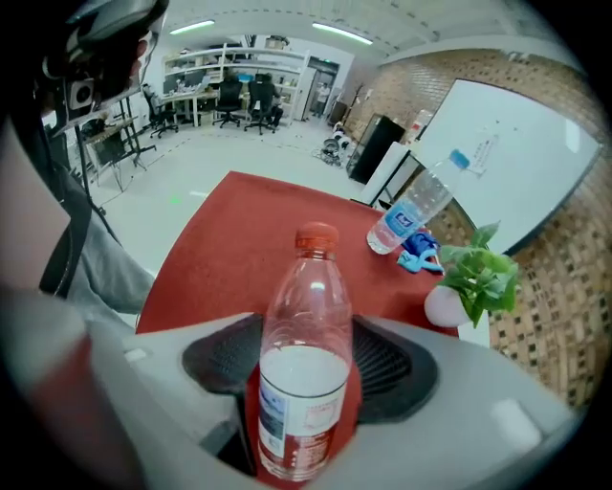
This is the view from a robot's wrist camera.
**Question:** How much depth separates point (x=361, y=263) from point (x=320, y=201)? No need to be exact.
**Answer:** 6 centimetres.

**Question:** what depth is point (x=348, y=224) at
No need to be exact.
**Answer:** 30 centimetres.

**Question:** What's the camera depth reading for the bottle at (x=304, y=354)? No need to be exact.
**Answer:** 7 centimetres.

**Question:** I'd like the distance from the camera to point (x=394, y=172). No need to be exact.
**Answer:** 138 centimetres.

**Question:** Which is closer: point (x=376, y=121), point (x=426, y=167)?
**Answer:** Point (x=426, y=167).

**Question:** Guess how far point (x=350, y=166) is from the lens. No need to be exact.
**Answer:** 236 centimetres.

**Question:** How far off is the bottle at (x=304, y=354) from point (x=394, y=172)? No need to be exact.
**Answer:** 185 centimetres.

